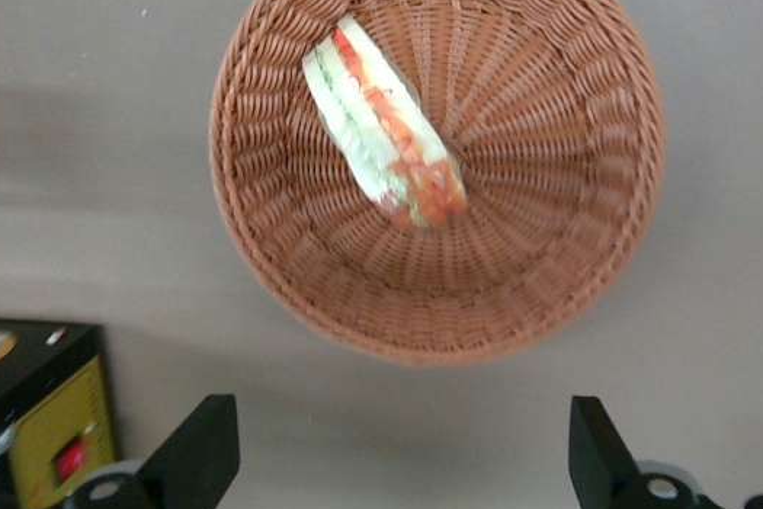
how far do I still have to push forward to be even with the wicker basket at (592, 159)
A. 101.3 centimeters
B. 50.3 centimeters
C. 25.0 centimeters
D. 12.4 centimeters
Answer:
C
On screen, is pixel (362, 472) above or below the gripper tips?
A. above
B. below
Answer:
B
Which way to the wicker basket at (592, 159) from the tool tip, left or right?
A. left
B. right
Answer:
B
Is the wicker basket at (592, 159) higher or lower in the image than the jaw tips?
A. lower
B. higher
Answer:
B
